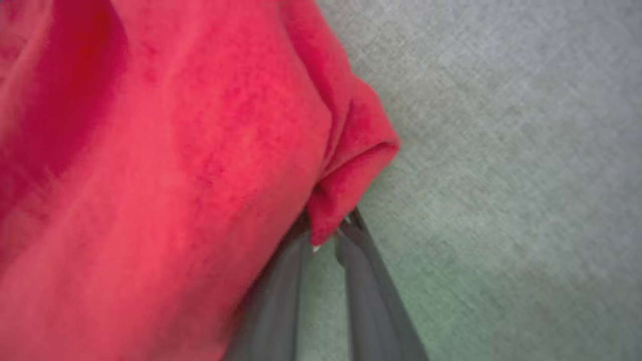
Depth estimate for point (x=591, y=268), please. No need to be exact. 0.08 m
